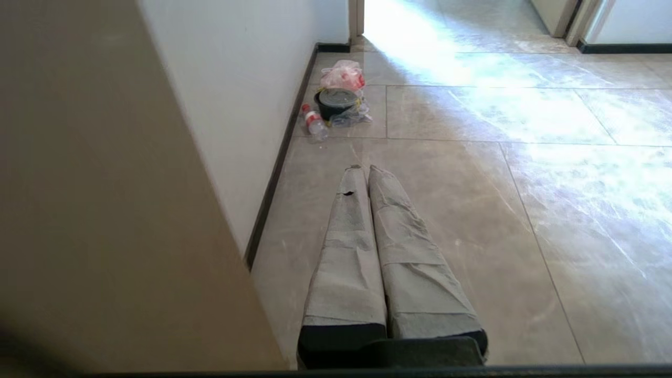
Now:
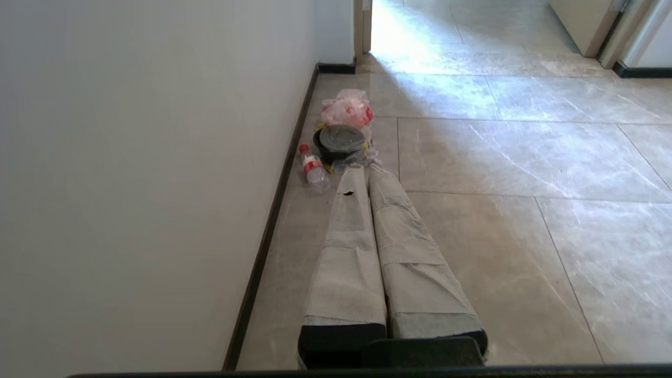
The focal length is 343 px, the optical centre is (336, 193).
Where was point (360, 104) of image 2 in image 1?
[354, 72]
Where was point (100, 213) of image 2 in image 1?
[182, 85]
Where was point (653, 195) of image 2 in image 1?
[595, 140]
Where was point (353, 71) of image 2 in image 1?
[348, 50]
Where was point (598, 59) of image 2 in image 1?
[565, 38]
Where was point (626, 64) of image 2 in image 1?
[586, 41]
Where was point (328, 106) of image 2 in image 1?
[326, 73]
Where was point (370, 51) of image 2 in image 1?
[363, 34]
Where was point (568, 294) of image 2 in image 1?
[518, 207]
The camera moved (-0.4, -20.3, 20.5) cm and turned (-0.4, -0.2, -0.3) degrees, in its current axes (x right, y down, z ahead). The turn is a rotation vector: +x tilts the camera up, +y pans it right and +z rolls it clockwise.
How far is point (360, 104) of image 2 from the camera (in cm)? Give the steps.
Match in image 1: (354, 72)
Lens distortion: small
Corrected for the turn = (354, 72) rotated by (0.4, 0.2, 0.3) degrees = (356, 69)
Parallax in y = 69 - 104 = -35 px
Pixels from centre = 69 - 193 = -124 px
Depth = (focal length * move down - pixels from centre * move ahead) / parallax = (343 * (-20.3) - (-124) * 20.5) / (-35) = (-6962.9 - (-2542)) / (-35) = -4420.9 / (-35) = 126.3 cm
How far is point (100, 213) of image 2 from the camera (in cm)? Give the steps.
Match in image 1: (182, 85)
Lens distortion: small
Corrected for the turn = (182, 85) rotated by (0.4, 0.2, 0.3) degrees = (184, 82)
Parallax in y = 82 - 213 = -131 px
Pixels from centre = 82 - 193 = -111 px
Depth = (focal length * move down - pixels from centre * move ahead) / parallax = (343 * (-20.3) - (-111) * 20.5) / (-131) = (-6962.9 - (-2275.5)) / (-131) = -4687.4 / (-131) = 35.8 cm
